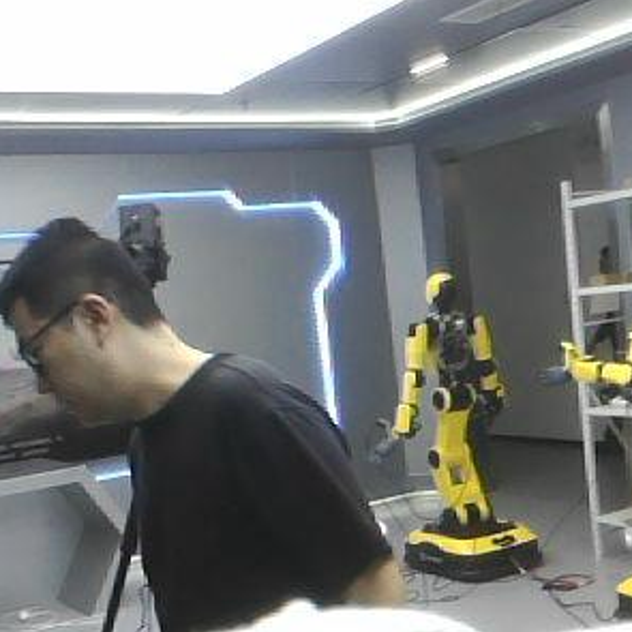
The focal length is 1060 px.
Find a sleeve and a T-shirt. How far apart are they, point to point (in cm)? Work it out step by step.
Sleeve: at (292, 465), depth ~ 116.6 cm
T-shirt: at (206, 448), depth ~ 120.2 cm
Gap across the image ~ 10.0 cm
Depth gap = 120.2 - 116.6 = 3.6 cm
Straight-line distance = sqrt(gap across the image**2 + depth gap**2) = sqrt(10.0**2 + 3.6**2) = 10.6 cm
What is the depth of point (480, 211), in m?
5.718
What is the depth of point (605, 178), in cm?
507.8
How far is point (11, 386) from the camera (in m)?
4.481
